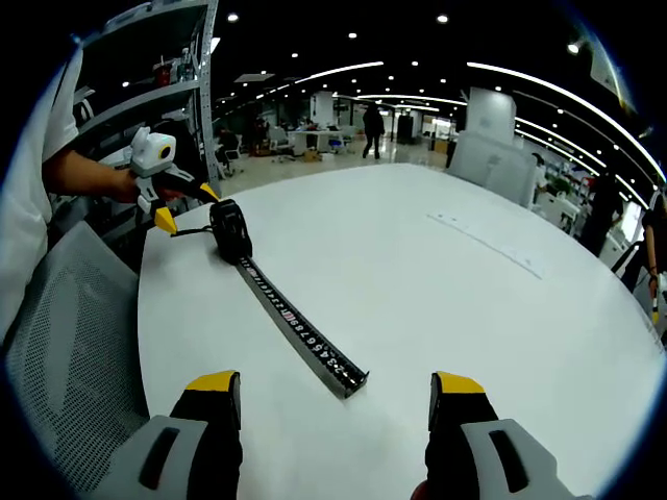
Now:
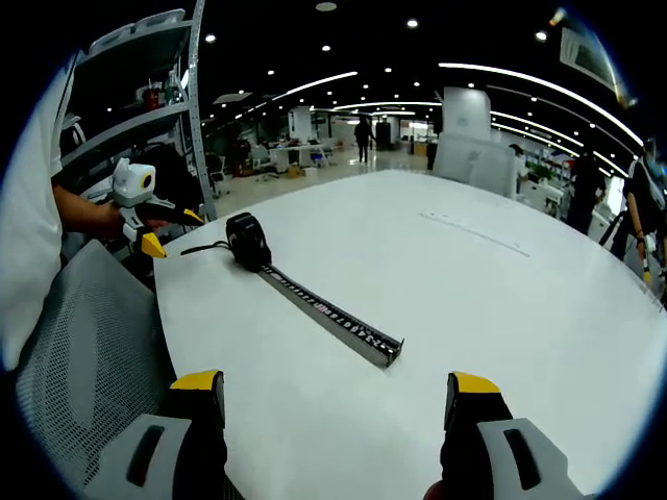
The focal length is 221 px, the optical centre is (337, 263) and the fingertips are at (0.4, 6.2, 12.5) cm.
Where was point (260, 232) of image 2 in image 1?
[240, 222]
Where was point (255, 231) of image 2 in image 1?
[235, 221]
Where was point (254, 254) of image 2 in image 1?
[234, 245]
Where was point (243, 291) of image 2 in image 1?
[218, 284]
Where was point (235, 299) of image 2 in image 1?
[209, 293]
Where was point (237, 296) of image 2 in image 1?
[211, 289]
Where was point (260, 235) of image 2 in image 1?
[240, 226]
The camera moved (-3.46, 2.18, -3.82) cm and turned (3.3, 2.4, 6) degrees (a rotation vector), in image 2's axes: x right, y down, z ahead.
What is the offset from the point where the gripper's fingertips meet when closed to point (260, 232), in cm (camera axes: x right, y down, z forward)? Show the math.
Same point in image 1: (240, 222)
Lens distortion: too large to triangulate
Depth ≈ 33.2 cm
Right of the camera ≈ -12.2 cm
Down from the camera ≈ -4.9 cm
Offset = (right, down, depth) - fingertips = (-12.2, -4.9, 33.2) - (0.4, 6.2, 12.5) = (-12.6, -11.1, 20.7) cm
If I closed now, would that point be between the fingertips? no
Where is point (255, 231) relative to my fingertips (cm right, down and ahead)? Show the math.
Same point in image 1: (235, 221)
Lens distortion: too large to triangulate
Depth ≈ 32.8 cm
Right of the camera ≈ -12.8 cm
Down from the camera ≈ -5.1 cm
Offset = (right, down, depth) - fingertips = (-12.8, -5.1, 32.8) - (0.4, 6.2, 12.5) = (-13.2, -11.3, 20.3) cm
If I closed now, would that point be between the fingertips? no
